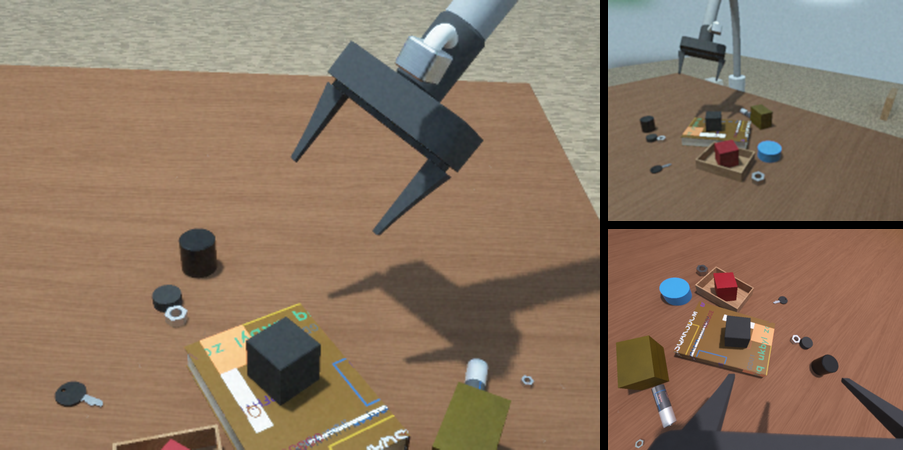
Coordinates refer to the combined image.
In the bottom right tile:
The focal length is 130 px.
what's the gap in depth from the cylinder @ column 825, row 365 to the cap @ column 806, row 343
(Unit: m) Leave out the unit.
0.05
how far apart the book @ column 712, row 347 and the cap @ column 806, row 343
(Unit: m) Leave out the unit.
0.21
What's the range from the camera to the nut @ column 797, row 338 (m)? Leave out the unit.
0.33
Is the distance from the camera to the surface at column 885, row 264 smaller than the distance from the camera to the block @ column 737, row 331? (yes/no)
no
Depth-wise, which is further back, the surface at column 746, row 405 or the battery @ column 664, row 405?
surface at column 746, row 405
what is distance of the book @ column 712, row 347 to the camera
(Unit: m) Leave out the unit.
0.25
